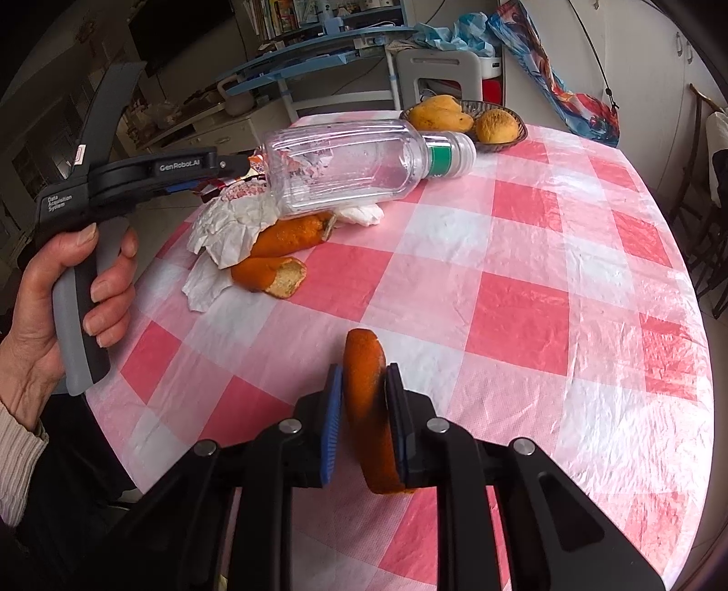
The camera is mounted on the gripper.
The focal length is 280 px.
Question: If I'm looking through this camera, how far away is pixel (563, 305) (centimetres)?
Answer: ~12.4 centimetres

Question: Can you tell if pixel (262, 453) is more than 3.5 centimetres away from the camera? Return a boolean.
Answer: true

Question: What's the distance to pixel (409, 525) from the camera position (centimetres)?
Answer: ~8.4 centimetres

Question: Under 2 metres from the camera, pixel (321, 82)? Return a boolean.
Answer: true

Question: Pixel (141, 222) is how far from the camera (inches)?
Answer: ~56.5 inches

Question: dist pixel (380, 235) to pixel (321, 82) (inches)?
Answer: ~58.4 inches

